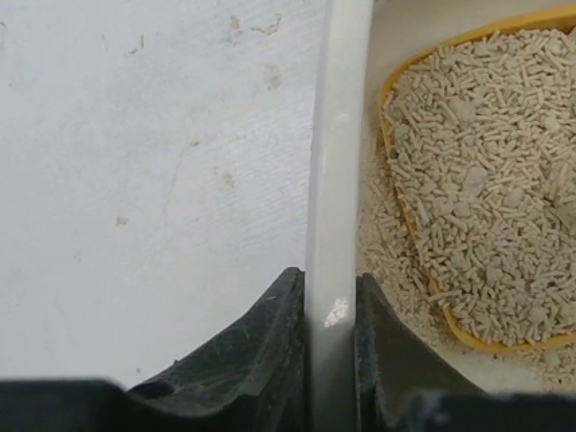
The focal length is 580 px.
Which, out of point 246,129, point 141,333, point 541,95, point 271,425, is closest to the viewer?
point 271,425

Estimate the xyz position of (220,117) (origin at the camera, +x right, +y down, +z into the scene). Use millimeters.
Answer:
(-40, -60, 360)

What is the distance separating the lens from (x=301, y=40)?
341 mm

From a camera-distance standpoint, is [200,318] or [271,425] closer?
[271,425]

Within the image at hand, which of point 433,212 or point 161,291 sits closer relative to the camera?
point 433,212

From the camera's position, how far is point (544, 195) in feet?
0.647

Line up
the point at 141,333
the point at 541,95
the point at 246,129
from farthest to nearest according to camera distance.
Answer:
the point at 141,333 → the point at 246,129 → the point at 541,95

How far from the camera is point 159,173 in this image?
376mm

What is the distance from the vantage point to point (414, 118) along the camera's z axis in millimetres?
200

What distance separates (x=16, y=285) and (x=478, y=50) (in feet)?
1.139

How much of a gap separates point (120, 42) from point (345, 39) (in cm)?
29.2

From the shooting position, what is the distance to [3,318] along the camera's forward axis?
1.382 ft

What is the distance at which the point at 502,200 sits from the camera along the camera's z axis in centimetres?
19.8

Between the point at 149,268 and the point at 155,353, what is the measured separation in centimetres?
5.5

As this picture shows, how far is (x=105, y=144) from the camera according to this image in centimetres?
38.7

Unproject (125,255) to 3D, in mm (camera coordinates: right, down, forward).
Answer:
(-103, 25, 387)

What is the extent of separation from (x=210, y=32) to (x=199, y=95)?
0.038 m

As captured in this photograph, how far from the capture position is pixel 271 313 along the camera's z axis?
11.1 cm

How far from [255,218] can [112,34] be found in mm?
149

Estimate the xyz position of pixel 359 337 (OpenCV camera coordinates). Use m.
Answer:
(0.013, 0.021, 0.102)

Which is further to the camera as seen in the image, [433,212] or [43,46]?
[43,46]

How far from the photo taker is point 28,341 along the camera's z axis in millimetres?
416

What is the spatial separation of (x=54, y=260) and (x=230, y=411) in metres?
0.375
